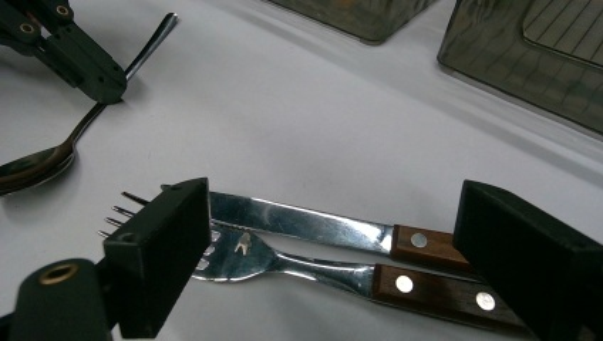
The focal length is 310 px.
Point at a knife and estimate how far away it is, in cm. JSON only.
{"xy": [415, 245], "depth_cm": 11.7}
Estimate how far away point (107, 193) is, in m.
0.151
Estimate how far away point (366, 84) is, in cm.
18.5
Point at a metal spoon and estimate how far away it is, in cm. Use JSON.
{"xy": [30, 171], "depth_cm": 14.5}
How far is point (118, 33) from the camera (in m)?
0.239
